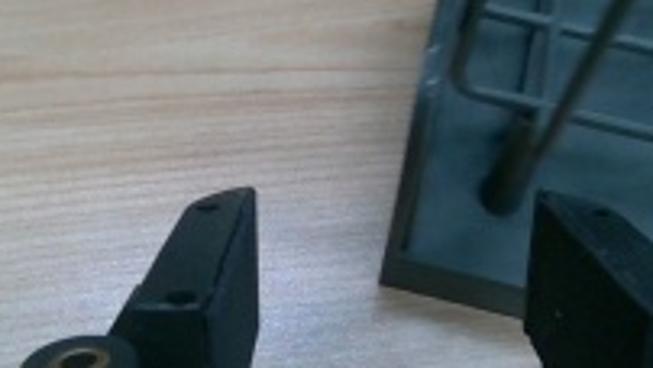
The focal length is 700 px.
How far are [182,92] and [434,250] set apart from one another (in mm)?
74

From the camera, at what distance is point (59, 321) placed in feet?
0.474

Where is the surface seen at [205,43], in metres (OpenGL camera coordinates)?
(-0.032, 0.037, -0.185)

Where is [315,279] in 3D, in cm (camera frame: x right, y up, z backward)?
(-0.2, -2.1, -15.2)

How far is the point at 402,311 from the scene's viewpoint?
0.149 metres

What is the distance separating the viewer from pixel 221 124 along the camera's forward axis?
6.78 inches

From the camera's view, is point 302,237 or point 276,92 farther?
point 276,92

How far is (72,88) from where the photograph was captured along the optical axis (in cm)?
17.6

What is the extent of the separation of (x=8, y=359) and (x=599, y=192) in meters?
0.136

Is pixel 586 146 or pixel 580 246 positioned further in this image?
pixel 586 146

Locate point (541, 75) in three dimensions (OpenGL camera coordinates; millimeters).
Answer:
(54, 27, -178)

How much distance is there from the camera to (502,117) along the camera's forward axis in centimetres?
17.7

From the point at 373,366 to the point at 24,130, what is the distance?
0.326ft

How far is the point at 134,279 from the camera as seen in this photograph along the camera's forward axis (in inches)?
5.91

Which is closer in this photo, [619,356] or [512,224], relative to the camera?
[619,356]

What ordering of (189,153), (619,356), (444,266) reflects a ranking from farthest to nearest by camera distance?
(189,153) > (444,266) > (619,356)

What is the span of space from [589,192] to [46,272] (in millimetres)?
125

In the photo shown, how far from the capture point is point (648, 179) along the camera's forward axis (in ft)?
0.557

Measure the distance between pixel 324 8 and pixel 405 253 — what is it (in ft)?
0.271

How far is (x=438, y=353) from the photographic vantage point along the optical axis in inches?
5.70

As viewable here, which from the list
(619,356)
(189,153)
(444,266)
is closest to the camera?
(619,356)

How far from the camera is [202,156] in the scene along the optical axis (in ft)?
0.548

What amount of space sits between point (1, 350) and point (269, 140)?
0.075 meters
